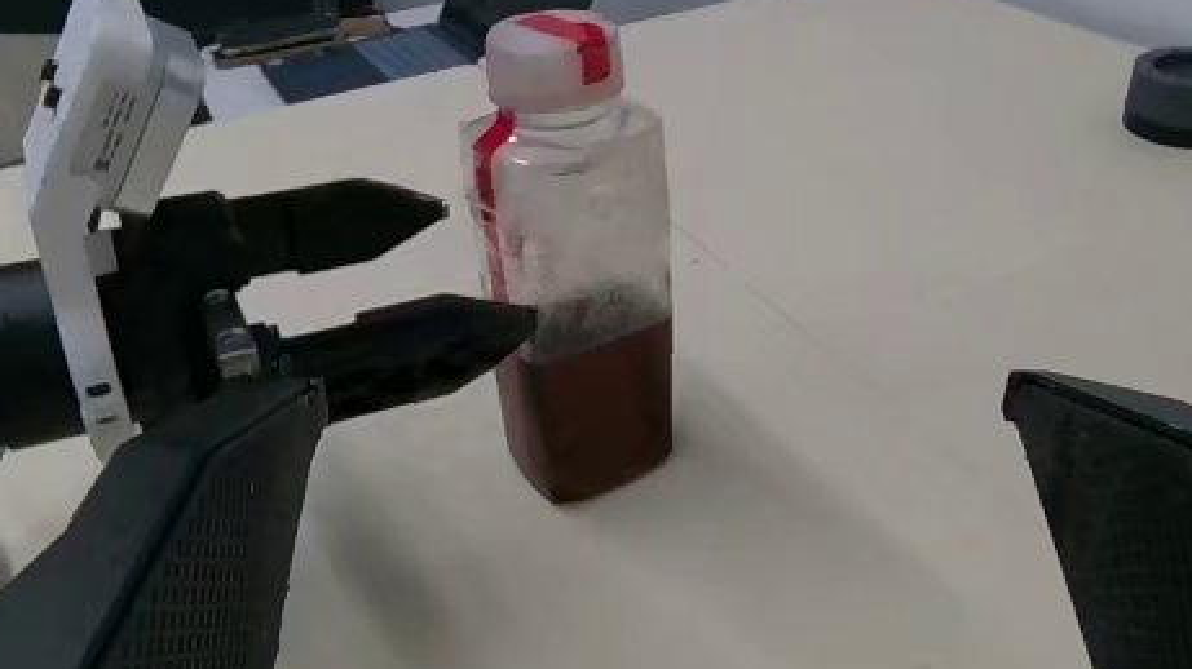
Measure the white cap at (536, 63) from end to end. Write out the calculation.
Actual size ≈ 3.6 cm
Endpoints: (486, 71), (619, 52)
Apparent size = √((619 − 486)² + (71 − 52)²) = 134 px
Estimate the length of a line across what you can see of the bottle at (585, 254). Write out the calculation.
Actual size ≈ 5.5 cm
Endpoints: (485, 264), (668, 246)
Apparent size = √((668 − 485)² + (264 − 246)²) = 184 px
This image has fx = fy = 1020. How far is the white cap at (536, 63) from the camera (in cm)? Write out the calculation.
Distance = focal length × actual size / apparent size = 1020 × 3.6 / 134 = 27.4 cm
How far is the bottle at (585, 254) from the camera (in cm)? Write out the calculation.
Distance = focal length × actual size / apparent size = 1020 × 5.5 / 184 = 30.5 cm
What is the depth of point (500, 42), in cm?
26.5
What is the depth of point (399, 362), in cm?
26.0
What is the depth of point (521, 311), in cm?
28.5
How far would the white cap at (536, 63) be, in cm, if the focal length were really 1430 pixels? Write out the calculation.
Distance = focal length × actual size / apparent size = 1430 × 3.6 / 134 = 38.4 cm
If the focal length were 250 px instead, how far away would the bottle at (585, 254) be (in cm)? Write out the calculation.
Distance = focal length × actual size / apparent size = 250 × 5.5 / 184 = 7.5 cm
